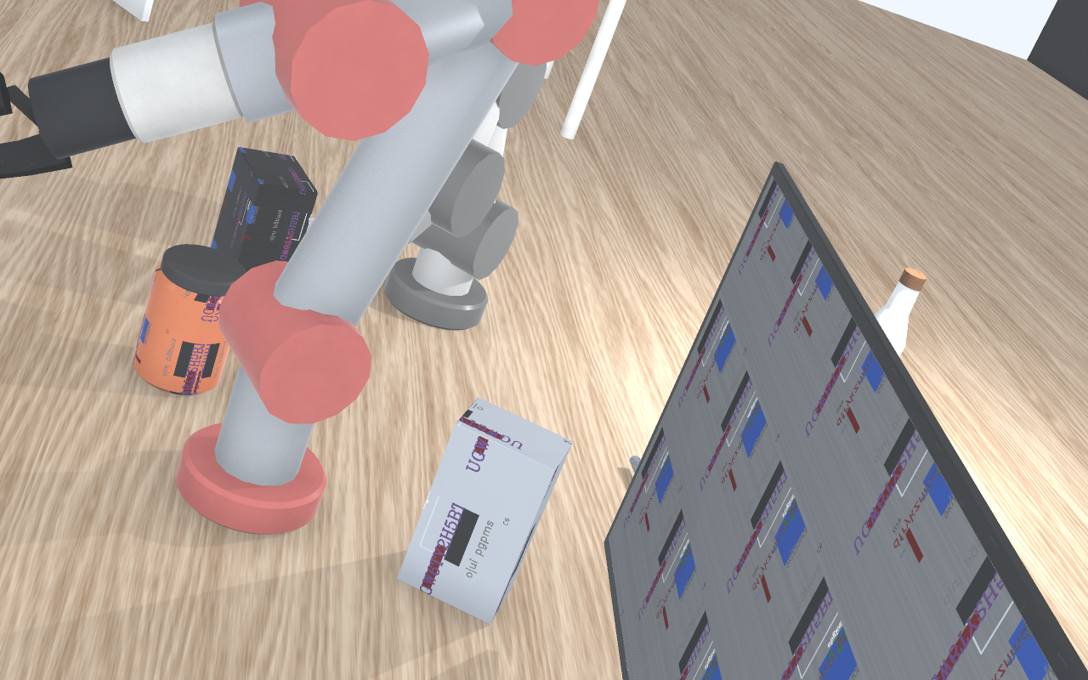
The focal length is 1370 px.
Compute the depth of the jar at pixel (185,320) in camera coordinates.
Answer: Approx. 1.29m.
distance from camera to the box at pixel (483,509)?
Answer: Approx. 1.14m.
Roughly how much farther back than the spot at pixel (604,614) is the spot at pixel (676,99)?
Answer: Approx. 1.90m.
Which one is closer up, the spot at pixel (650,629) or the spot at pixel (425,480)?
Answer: The spot at pixel (650,629).
